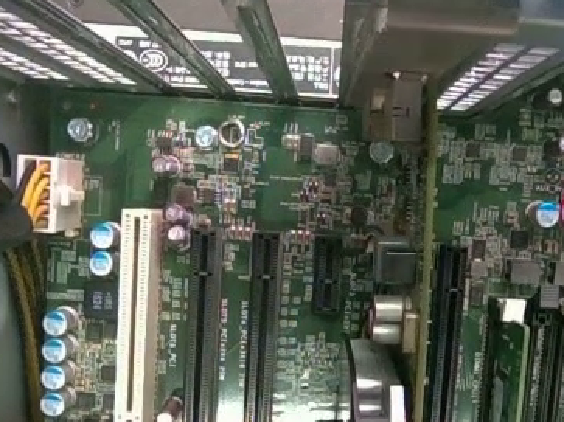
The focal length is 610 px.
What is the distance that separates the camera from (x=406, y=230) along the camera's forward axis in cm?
20.3

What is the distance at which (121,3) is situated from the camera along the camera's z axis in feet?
0.369

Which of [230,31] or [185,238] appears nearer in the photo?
[230,31]

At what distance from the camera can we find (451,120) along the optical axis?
20.3 cm

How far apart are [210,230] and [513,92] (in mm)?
105

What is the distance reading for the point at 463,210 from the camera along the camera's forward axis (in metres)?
0.203

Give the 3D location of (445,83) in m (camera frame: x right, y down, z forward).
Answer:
(0.041, -0.032, 0.151)

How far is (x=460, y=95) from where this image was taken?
165 millimetres

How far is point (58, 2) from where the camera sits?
11.9 cm

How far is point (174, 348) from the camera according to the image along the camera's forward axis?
0.210m

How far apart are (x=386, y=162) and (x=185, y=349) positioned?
93 mm

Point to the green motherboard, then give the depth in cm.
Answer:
(291, 196), 20.8 cm

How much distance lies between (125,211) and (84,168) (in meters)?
0.025

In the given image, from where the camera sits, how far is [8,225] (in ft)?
0.550

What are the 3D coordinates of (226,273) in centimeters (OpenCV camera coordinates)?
(-1.9, 2.1, 20.9)

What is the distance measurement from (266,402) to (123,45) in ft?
0.405
